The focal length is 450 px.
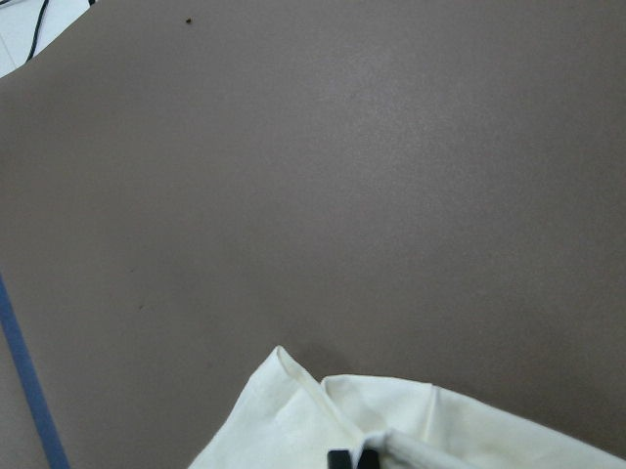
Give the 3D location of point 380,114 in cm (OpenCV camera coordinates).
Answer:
(3.3, -5.9, 22.4)

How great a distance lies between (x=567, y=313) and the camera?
173 millimetres

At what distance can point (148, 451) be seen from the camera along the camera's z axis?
20.9 centimetres

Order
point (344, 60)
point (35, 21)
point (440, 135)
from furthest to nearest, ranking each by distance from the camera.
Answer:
1. point (35, 21)
2. point (344, 60)
3. point (440, 135)

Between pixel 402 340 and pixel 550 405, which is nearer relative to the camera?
pixel 550 405

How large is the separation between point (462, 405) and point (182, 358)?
129 millimetres

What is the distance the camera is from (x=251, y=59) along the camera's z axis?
259mm

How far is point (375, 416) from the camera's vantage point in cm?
18.1

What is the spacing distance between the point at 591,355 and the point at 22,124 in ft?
1.14

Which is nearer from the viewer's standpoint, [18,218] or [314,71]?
[314,71]

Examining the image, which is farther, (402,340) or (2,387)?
(2,387)

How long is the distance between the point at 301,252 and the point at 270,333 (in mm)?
40

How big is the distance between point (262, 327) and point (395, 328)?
0.201ft

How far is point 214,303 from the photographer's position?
8.72 inches

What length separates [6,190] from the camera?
0.29 meters

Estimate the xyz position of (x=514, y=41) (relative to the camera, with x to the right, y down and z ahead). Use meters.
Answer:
(0.095, -0.090, 0.213)

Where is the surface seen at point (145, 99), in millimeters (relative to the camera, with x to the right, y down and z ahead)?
(-103, -82, 276)

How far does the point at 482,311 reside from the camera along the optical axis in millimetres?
183

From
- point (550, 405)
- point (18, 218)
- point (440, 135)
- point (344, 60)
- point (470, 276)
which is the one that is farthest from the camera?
point (18, 218)

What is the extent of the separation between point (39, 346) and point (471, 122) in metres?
0.25

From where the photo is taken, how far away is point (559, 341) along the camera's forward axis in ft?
0.56

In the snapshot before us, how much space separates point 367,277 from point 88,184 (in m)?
0.18

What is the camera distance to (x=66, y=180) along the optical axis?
27.6cm
